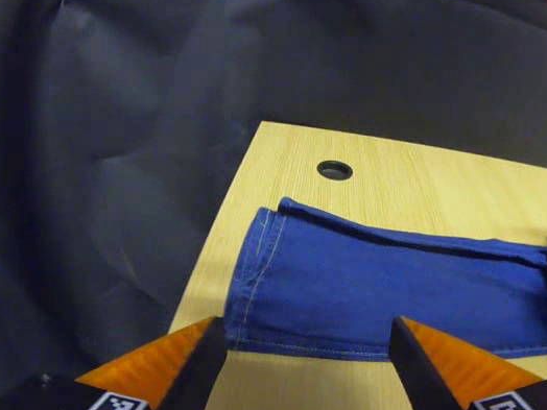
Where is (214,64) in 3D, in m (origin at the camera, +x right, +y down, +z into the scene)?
(-0.101, -0.258, 0.494)

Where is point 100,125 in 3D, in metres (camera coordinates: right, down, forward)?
(-0.293, -0.144, 0.493)

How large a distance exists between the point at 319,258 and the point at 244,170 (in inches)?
7.86

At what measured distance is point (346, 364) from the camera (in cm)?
23.2

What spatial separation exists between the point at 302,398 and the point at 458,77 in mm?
521

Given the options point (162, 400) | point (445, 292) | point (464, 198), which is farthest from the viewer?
point (464, 198)

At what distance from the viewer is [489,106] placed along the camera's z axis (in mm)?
450

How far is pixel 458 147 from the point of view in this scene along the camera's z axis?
0.523 metres

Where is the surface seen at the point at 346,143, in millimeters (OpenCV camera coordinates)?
(120, -116, 537)

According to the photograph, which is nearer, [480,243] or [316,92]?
[480,243]

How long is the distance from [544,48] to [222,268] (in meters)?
0.574

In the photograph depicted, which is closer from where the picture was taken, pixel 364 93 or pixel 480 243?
pixel 480 243

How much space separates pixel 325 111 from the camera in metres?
0.539

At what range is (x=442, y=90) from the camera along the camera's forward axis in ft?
1.490

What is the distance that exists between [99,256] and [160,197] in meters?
0.185

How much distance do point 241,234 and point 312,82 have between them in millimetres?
314

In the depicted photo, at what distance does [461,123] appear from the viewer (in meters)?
0.489

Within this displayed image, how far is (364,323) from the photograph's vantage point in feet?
0.860

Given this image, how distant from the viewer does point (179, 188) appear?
60.4 cm

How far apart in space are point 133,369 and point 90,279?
23.67 inches

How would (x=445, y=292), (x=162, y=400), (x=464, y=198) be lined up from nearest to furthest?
(x=162, y=400)
(x=445, y=292)
(x=464, y=198)

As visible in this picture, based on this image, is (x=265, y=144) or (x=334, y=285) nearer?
(x=334, y=285)

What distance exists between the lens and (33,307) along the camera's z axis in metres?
0.501
